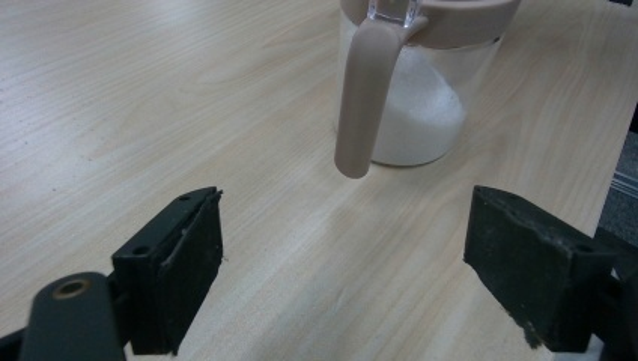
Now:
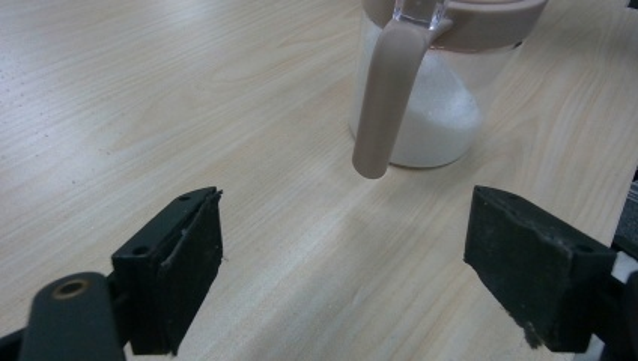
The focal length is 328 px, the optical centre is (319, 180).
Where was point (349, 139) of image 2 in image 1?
[334, 139]
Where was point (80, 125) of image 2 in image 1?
[61, 131]
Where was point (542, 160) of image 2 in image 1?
[526, 155]
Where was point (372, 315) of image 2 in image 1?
[357, 315]
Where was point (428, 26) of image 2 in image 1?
[402, 24]
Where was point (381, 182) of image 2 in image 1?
[365, 182]
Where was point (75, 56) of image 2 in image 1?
[56, 61]
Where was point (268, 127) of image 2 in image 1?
[252, 128]
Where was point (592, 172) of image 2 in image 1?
[575, 166]
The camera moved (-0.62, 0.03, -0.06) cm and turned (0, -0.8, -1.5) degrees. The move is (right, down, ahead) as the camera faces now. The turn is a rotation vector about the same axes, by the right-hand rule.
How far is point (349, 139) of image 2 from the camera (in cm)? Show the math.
In image 1: (334, 139)
Lens distortion: small
Corrected for the turn = (334, 139) rotated by (0, 0.8, 1.5) degrees = (340, 139)
Disparity in x = 340 - 349 = -9 px, too small to triangulate
Estimated depth ≈ 21.1 cm
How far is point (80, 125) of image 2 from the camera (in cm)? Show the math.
In image 1: (61, 131)
Lens distortion: small
Corrected for the turn = (61, 131) rotated by (0, 0.8, 1.5) degrees = (70, 125)
Disparity in x = 70 - 80 = -10 px
Pixels from centre = 70 - 319 = -249 px
Depth = (focal length · move right - pixels from centre · move ahead) / disparity = (328 · (-0.62) - (-249) · (-0.06)) / (-10) = (-203.36 - 14.94) / (-10) = -218.3 / (-10) = 21.8 cm
